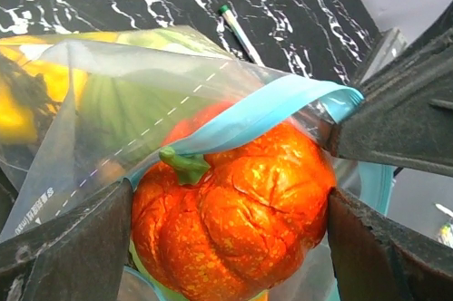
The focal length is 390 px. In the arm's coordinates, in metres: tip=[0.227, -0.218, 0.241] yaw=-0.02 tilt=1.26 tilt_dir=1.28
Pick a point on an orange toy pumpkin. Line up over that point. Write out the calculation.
Orange toy pumpkin: pixel (228, 211)
Where the gripper would land: (228, 192)
Gap right in the picture ≈ -0.015 m
Gap up in the picture ≈ -0.009 m
Picture right, in the arm's axes = (cos(yaw), sin(yaw)) = (cos(-0.02), sin(-0.02)) = (1.000, -0.020)
Picture up, in the arm's axes = (-sin(yaw), cos(yaw)) = (0.020, 1.000)
Move = gap right × picture right + gap up × picture up = -0.015 × (1.000, -0.020) + (-0.009) × (0.020, 1.000) = (-0.015, -0.009) m
New position = tip + move = (0.227, -0.218) + (-0.015, -0.009) = (0.212, -0.227) m
Distance to move = √((-0.015)² + (-0.009)²) = 0.017 m
Lined up to begin with (within 0.02 m)? 0.017 < 0.02, so yes
